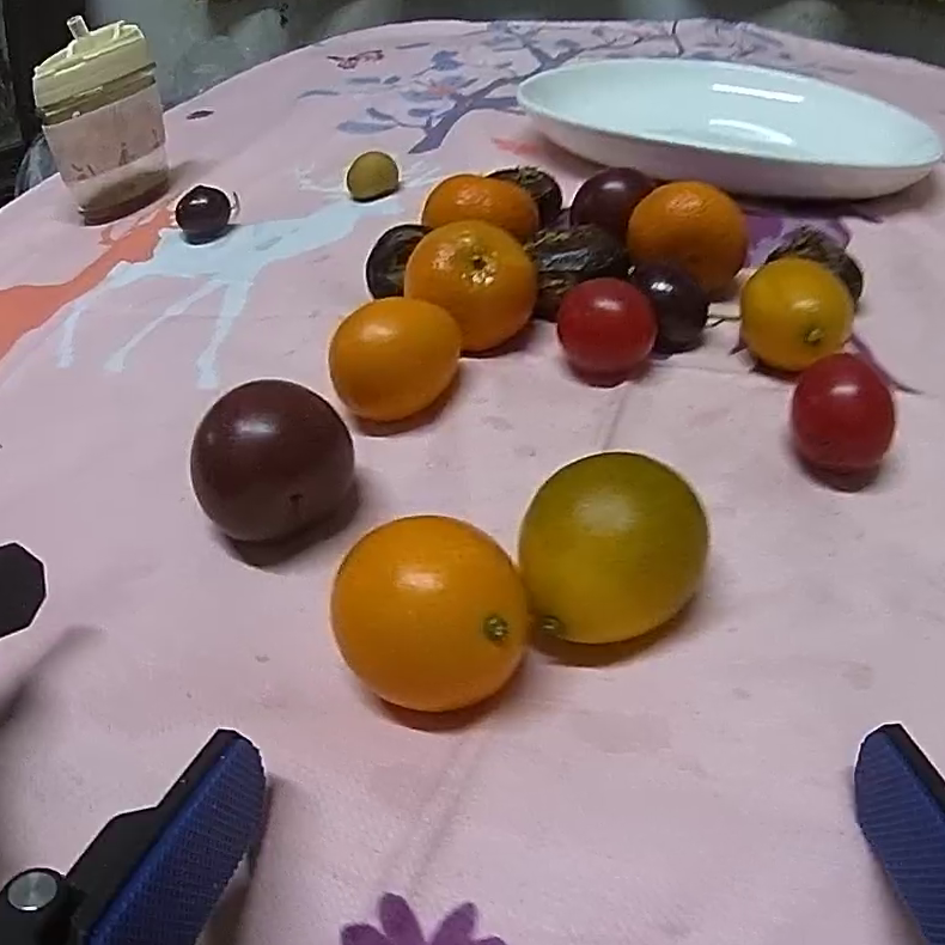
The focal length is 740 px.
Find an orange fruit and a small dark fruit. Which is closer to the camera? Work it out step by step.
Orange fruit: pixel (427, 601), depth ≈ 12.4 cm
Small dark fruit: pixel (680, 304), depth ≈ 22.7 cm
Depths: 12.4 < 22.7
Answer: orange fruit
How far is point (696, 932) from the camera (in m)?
0.100
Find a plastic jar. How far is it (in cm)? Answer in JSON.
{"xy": [95, 93], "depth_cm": 31.3}
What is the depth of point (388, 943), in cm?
9.8
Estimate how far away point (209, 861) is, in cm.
9.0
